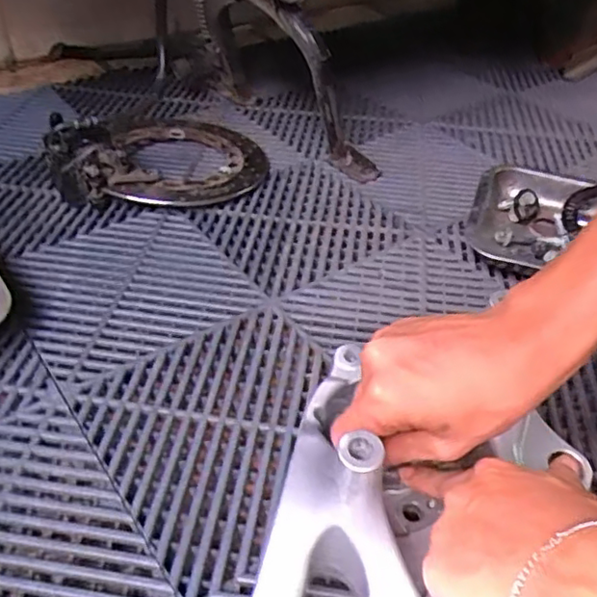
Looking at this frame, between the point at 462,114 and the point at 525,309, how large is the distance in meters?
0.644

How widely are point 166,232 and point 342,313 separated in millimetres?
218

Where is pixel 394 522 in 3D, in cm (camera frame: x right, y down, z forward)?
(6.1, 14.3, 39.0)

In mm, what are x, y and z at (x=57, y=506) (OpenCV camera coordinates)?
(-161, 139, 409)

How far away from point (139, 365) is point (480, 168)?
513 millimetres

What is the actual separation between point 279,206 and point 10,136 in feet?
1.250

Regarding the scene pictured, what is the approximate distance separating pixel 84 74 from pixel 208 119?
29.9 centimetres

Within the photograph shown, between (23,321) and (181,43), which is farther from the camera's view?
(181,43)

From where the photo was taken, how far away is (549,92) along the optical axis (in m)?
1.010

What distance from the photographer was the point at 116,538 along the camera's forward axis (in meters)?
0.394

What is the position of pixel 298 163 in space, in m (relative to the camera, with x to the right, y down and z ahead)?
(0.001, -0.175, 0.791)

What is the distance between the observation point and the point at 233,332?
546 millimetres

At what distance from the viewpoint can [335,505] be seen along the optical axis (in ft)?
1.052

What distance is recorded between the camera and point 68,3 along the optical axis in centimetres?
110.9

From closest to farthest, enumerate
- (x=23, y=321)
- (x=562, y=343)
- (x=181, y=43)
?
(x=562, y=343)
(x=23, y=321)
(x=181, y=43)

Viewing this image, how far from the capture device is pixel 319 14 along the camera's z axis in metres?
1.355

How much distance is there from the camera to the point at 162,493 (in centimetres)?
42.7

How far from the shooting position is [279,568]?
320 mm

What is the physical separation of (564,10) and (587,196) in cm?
70.6

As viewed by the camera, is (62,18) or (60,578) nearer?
(60,578)

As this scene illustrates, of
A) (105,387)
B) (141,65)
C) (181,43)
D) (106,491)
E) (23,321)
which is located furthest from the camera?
(141,65)

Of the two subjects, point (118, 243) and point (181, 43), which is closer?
point (118, 243)

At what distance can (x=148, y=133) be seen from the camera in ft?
2.621
